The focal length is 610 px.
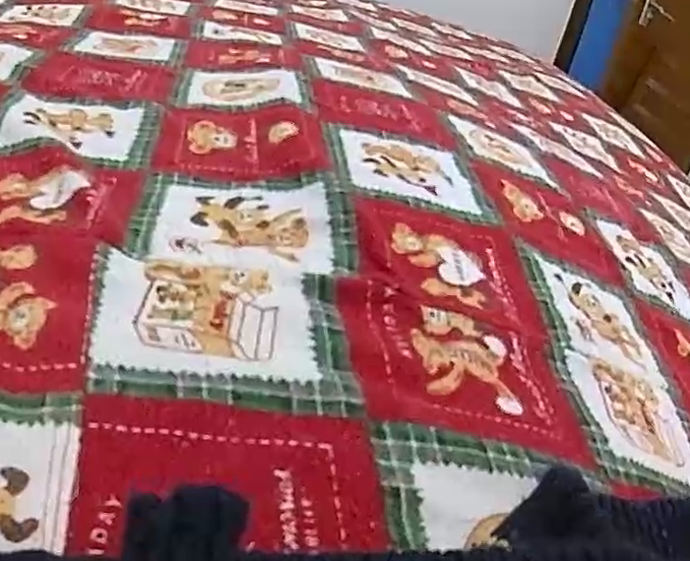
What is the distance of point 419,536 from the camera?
14.9 cm

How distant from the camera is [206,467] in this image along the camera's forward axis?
0.483 ft

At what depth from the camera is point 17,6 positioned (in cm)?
51.5

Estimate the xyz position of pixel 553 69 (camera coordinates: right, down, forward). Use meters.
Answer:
(0.411, -0.406, 1.045)

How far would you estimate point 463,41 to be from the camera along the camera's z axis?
1.01 meters

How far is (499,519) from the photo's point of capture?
163mm

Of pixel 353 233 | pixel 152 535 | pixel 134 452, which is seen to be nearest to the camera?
pixel 152 535

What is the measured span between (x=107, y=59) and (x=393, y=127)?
208 mm

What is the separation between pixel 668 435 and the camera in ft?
0.79

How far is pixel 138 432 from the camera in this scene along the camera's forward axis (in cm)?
15.1

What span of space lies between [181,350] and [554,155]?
17.17 inches

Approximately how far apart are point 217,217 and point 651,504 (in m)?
0.20

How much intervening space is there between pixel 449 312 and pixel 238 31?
421 millimetres

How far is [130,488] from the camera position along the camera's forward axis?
5.33 inches

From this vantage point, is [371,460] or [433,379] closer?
[371,460]

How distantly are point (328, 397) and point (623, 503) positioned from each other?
106mm

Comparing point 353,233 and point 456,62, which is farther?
point 456,62

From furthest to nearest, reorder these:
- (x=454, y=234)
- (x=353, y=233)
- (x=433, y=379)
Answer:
(x=454, y=234), (x=353, y=233), (x=433, y=379)

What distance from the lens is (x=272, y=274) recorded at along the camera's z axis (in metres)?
0.23

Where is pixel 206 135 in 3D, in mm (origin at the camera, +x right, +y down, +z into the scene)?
(-72, -82, 323)

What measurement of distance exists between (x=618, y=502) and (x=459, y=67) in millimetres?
657

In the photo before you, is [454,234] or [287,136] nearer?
[454,234]

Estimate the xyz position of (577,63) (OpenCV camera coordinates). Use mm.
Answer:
(972, -895, 2194)
